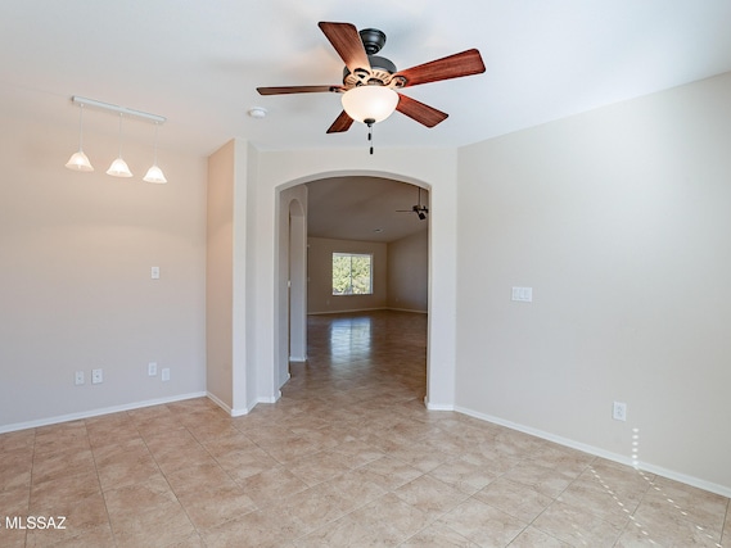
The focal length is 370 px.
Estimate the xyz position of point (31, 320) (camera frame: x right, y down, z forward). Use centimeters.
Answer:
(-272, 38, 301)

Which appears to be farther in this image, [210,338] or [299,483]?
[210,338]

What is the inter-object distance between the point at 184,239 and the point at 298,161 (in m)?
1.40

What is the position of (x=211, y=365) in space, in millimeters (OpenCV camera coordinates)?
(-1561, 924, 3751)

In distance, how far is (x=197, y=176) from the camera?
378 centimetres

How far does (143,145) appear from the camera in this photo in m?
3.46

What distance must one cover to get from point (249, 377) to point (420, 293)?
9.20 m

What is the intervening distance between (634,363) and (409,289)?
33.0 ft

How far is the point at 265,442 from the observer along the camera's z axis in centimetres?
280

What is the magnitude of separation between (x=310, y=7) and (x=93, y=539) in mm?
2665

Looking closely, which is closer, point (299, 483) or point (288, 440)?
point (299, 483)

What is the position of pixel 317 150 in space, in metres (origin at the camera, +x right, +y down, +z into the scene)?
(-0.46, -1.18, 3.55)

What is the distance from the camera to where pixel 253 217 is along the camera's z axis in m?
3.53

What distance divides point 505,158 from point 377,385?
2751 mm

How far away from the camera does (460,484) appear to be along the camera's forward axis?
225 centimetres

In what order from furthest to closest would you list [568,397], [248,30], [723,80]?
[568,397]
[723,80]
[248,30]

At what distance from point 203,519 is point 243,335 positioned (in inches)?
63.8

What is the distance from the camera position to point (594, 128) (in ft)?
8.78

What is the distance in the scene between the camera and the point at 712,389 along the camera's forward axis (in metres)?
2.22

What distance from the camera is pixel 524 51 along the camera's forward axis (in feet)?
6.52

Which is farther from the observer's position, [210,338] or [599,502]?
[210,338]

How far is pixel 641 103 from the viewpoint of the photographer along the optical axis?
246cm

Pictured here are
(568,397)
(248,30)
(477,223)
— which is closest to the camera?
(248,30)
